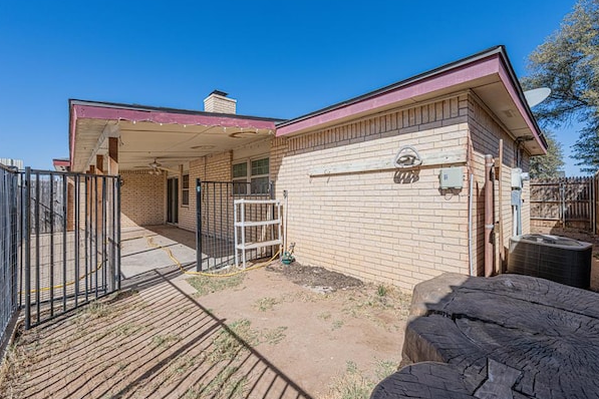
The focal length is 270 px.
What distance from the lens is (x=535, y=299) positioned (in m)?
1.44

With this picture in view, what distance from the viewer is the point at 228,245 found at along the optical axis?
7.63 m

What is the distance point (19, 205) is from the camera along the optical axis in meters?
3.23

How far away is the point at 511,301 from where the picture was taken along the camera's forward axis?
1.43 m

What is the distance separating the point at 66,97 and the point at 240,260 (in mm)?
4056

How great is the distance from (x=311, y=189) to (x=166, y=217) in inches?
428

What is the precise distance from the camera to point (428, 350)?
41.7 inches

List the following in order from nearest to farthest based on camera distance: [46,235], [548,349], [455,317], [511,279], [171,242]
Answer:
[548,349] < [455,317] < [511,279] < [171,242] < [46,235]

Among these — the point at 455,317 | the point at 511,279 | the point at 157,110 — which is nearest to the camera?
the point at 455,317

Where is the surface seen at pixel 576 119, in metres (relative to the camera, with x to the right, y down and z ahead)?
(15.07, -4.35, 14.36)

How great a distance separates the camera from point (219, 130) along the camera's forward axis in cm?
529

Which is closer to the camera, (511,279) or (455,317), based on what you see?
(455,317)

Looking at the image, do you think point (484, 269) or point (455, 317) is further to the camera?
point (484, 269)

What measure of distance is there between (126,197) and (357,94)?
1317 centimetres

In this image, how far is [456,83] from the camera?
306 cm

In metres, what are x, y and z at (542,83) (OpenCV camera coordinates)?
(13.02, -6.22, 14.15)

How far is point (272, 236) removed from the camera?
246 inches

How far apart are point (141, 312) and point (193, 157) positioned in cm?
703

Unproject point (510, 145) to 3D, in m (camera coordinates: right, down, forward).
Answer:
(4.56, -1.17, 5.75)

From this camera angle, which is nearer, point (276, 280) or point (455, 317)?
point (455, 317)

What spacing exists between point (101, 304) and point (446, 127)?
5.18m

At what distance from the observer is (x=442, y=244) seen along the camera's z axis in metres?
3.50

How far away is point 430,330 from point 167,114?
4551 mm
